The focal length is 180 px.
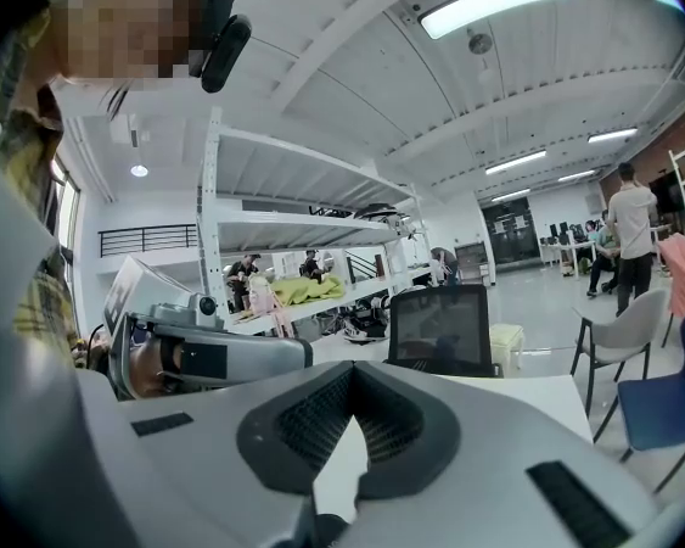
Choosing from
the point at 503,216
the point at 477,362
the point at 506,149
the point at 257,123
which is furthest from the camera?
the point at 503,216

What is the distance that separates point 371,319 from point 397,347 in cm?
60.3

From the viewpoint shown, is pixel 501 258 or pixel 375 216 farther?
pixel 501 258

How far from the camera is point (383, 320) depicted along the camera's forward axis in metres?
1.344

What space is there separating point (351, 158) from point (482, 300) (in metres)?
2.594

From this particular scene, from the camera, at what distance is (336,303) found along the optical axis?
0.916m

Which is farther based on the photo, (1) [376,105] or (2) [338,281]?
(1) [376,105]

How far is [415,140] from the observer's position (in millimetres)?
2244

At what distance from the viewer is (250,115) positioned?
52.68 inches

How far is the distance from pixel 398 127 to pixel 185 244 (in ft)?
23.693

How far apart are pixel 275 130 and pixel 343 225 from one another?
165.6cm

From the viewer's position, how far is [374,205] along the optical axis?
1.543m

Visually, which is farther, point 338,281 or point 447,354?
point 338,281

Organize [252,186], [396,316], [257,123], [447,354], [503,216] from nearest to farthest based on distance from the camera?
[447,354] < [396,316] < [252,186] < [257,123] < [503,216]

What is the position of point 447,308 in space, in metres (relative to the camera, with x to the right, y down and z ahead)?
(0.479, 0.162, 0.762)

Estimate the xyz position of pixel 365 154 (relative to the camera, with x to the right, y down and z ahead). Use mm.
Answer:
(329, -1793, 2435)

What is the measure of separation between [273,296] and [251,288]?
0.108 m

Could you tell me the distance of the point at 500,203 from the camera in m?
4.235

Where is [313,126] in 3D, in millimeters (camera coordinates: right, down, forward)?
(-359, -1715, 1782)

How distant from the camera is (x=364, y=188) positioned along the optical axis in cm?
154.9

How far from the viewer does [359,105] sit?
1603mm

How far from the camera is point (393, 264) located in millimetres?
2309

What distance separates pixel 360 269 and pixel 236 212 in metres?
5.395
